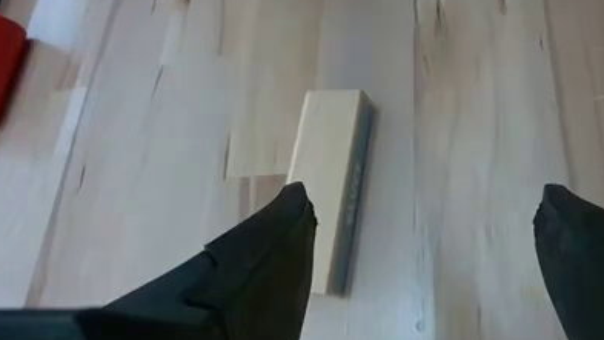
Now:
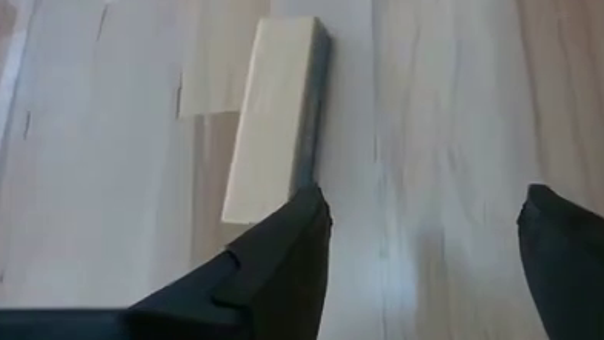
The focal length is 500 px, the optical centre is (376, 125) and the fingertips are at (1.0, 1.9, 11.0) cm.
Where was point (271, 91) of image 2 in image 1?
[317, 160]
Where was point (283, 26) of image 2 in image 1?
[330, 98]
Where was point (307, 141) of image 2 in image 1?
[349, 209]
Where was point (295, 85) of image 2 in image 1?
[341, 153]
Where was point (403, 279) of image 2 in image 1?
out of view
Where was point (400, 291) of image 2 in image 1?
out of view
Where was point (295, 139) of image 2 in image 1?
[339, 207]
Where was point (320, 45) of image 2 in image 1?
[365, 117]
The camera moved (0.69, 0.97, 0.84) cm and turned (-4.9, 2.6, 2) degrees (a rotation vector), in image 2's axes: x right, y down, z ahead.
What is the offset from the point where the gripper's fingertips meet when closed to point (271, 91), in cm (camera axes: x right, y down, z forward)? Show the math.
In image 1: (317, 160)
Lens distortion: small
With the camera's turn undone = (317, 160) rotated by (4.9, -2.6, -2) degrees = (295, 120)
Disparity in y = 120 - 91 = 29 px
Pixels from centre = 120 - 125 = -5 px
Depth = (focal length * move down - pixels from centre * move ahead) / disparity = (500 * 0.97 - (-5) * 0.84) / 29 = (485 - (-4.2)) / 29 = 489.2 / 29 = 16.9 cm
Right of the camera = (x - centre x) * depth / focal length = (271 - 376) * 16.9 / 500 = -3.5 cm
Down from the camera = (y - centre y) * depth / focal length = (91 - 125) * 16.9 / 500 = -1.1 cm
Offset = (right, down, depth) - fingertips = (-3.5, -1.1, 16.9) - (1.0, 1.9, 11.0) = (-4.5, -3.0, 5.9) cm
Between the fingers? no
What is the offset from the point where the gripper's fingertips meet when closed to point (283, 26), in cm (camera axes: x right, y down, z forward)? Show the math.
In image 1: (330, 98)
Lens distortion: small
With the camera's turn undone = (330, 98) rotated by (4.9, -2.6, -2) degrees = (305, 57)
Disparity in y = 57 - 26 = 31 px
Pixels from centre = 57 - 125 = -68 px
Depth = (focal length * move down - pixels from centre * move ahead) / disparity = (500 * 0.97 - (-68) * 0.84) / 31 = (485 - (-57.12)) / 31 = 542.12 / 31 = 17.5 cm
Right of the camera = (x - centre x) * depth / focal length = (283 - 376) * 17.5 / 500 = -3.3 cm
Down from the camera = (y - centre y) * depth / focal length = (26 - 125) * 17.5 / 500 = -3.5 cm
Offset = (right, down, depth) - fingertips = (-3.3, -3.5, 17.5) - (1.0, 1.9, 11.0) = (-4.3, -5.4, 6.5) cm
Between the fingers? no
